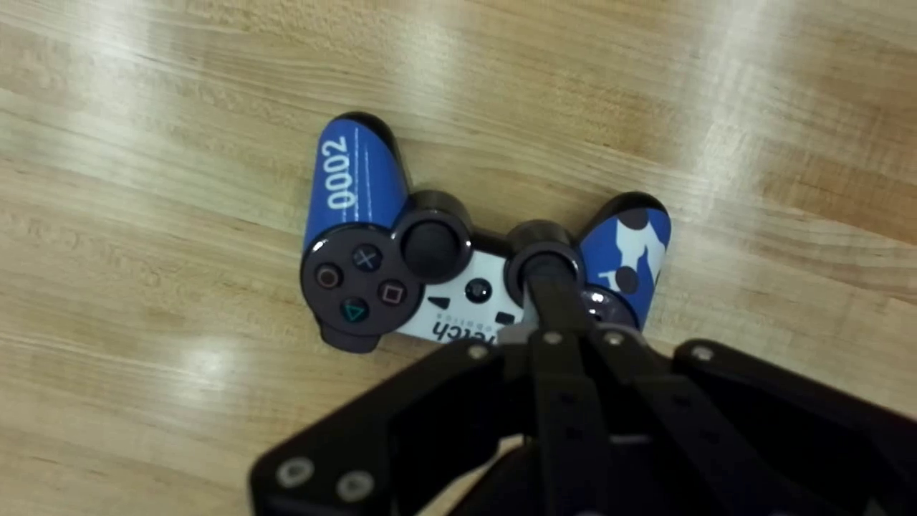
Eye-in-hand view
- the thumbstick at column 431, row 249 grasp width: 21 mm
